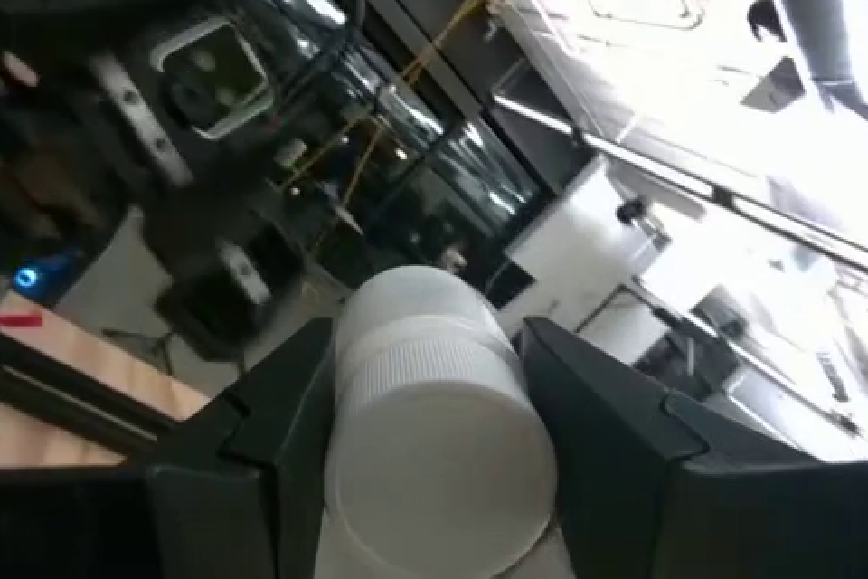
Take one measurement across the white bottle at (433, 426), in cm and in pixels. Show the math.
True size ≈ 3.1 cm
Endpoints: (334, 419), (548, 435)
Apparent size = √((548 − 334)² + (435 − 419)²) = 215 px
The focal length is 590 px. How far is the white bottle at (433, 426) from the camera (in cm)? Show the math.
Depth = focal length × true size / apparent size = 590 × 3.1 / 215 = 8.5 cm
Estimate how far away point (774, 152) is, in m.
3.10
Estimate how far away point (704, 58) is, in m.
3.20
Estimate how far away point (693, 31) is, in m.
3.11
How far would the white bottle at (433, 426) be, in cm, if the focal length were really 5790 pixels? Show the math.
Depth = focal length × true size / apparent size = 5790 × 3.1 / 215 = 83.5 cm
